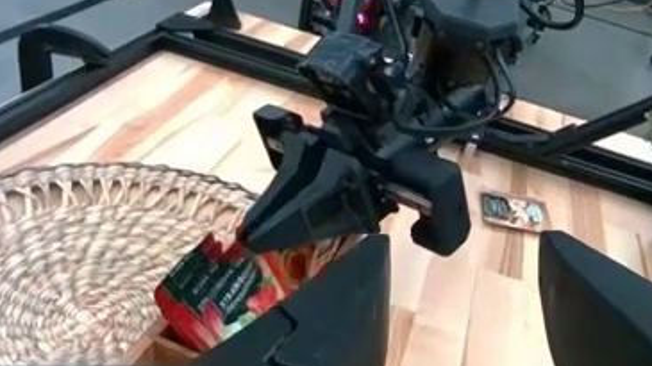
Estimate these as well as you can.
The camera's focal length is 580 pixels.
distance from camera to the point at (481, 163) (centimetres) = 67.8
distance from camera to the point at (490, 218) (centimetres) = 58.4
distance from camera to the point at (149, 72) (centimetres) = 71.7
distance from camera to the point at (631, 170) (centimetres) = 69.2
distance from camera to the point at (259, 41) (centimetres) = 80.1
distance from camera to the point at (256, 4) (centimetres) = 322.9
